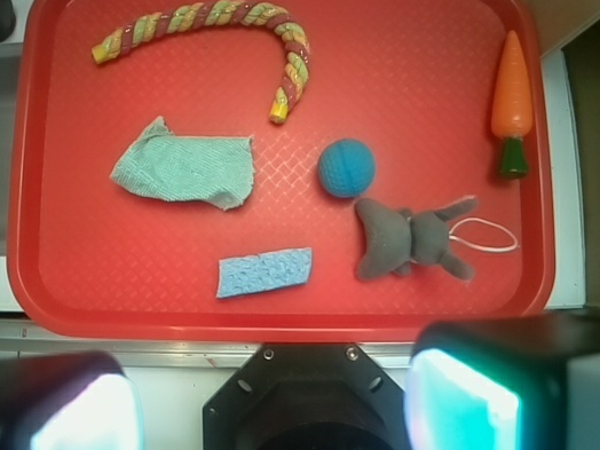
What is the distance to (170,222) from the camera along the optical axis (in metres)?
0.28

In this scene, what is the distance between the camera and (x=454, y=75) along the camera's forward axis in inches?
12.34

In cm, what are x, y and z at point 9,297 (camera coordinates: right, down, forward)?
(-22.2, 5.4, 26.3)

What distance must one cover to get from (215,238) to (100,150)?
0.369ft

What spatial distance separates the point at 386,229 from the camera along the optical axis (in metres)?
0.26

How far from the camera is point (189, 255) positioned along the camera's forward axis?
0.28 meters

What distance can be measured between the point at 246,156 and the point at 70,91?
0.15 m

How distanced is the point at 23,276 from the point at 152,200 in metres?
0.11

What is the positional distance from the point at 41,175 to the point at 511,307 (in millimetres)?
377

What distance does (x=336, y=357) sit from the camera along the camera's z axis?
0.867 feet

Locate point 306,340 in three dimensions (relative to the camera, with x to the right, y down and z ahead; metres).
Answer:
(0.005, 0.083, 0.269)

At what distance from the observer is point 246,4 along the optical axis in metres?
0.29

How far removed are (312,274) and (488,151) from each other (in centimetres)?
17.3

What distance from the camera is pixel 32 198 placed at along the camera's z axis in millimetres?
266

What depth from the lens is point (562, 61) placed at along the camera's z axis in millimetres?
330

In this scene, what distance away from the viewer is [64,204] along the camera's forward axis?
273 mm

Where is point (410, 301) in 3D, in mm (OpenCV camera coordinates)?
(84, 58, 288)

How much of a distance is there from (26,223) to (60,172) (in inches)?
1.81
